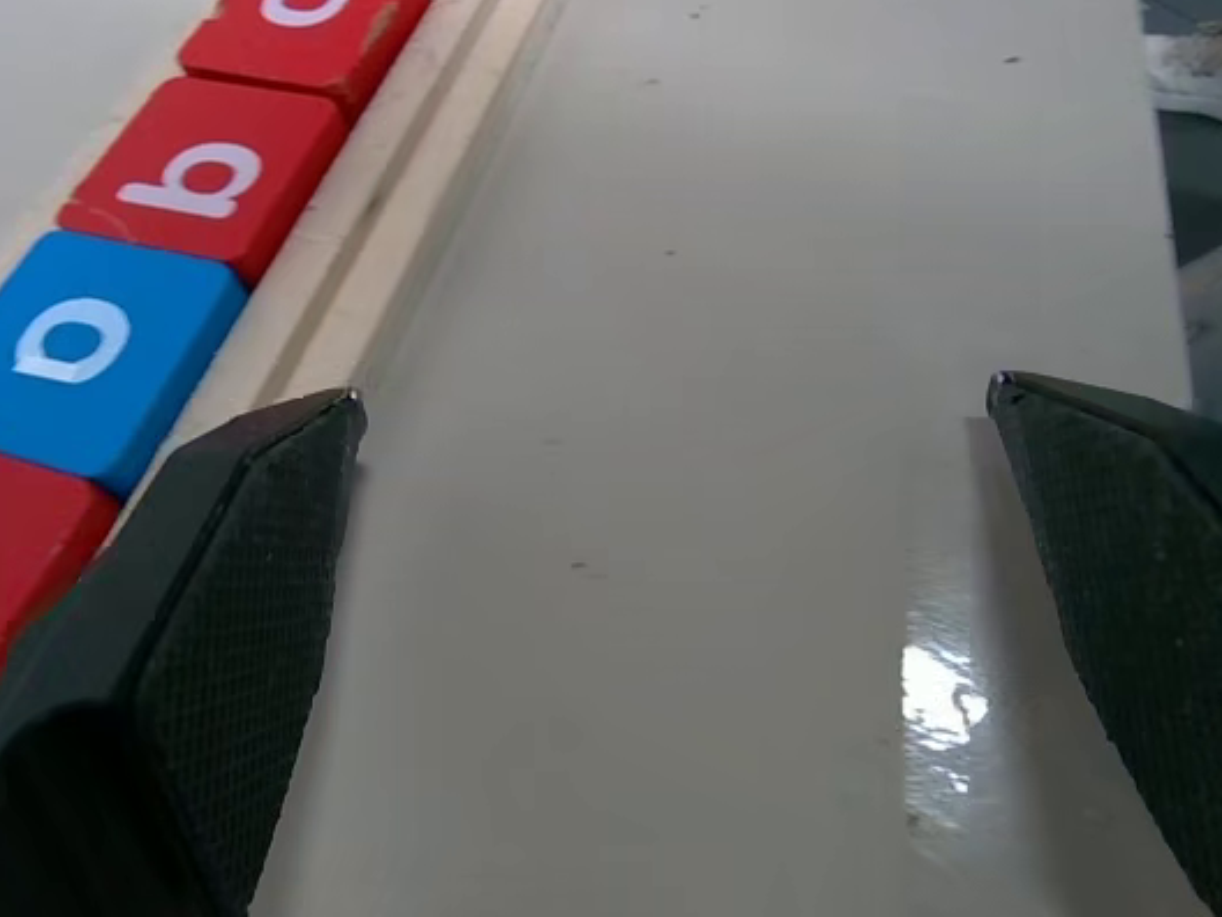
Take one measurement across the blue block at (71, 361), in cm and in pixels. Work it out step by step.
Actual size ~ 3.0 cm
Opposite edges: (16, 455), (140, 249)
Size in the image = sqrt((140 - 16)**2 + (455 - 249)**2) = 240 px
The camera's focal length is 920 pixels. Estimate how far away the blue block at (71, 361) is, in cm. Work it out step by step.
Distance from the camera = focal length * actual size / size in the image = 920 * 3.0 / 240 = 11.5 cm
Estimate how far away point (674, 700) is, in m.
0.090
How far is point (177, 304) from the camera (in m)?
0.111
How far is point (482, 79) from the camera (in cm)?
13.8
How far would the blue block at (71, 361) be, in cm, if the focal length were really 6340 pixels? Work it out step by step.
Distance from the camera = focal length * actual size / size in the image = 6340 * 3.0 / 240 = 79.2 cm
